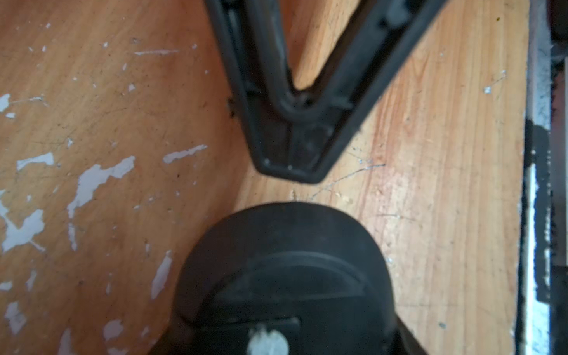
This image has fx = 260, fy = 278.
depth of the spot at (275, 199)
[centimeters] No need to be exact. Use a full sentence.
The camera is separated from the spot at (275, 199) by 11cm.

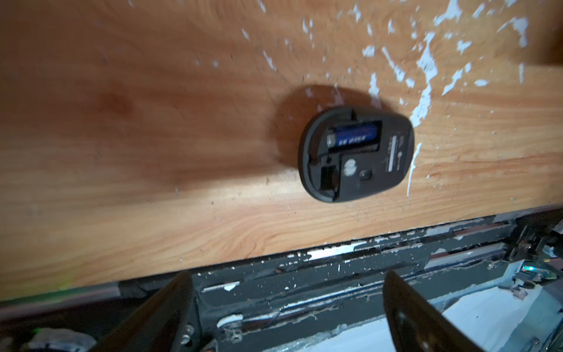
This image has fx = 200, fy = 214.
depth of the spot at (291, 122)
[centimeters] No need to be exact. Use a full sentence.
The camera is separated from the spot at (291, 122) by 14cm.

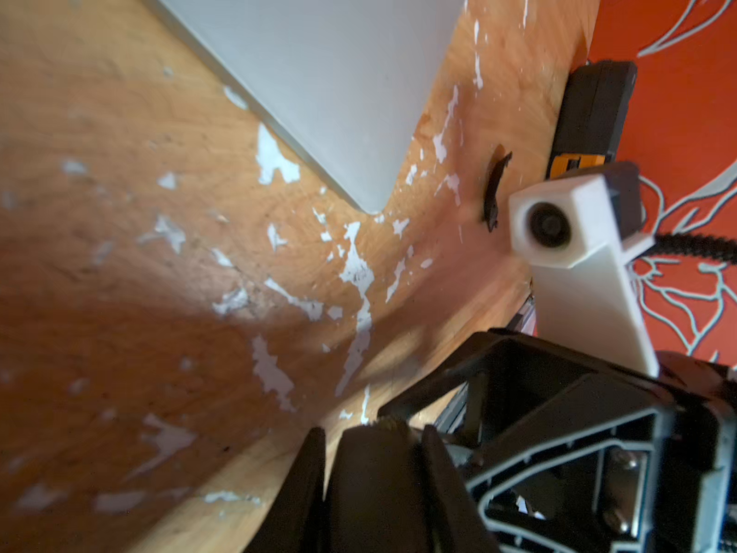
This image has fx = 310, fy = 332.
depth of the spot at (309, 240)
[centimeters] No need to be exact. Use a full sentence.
The camera is separated from the spot at (309, 240) by 10cm.

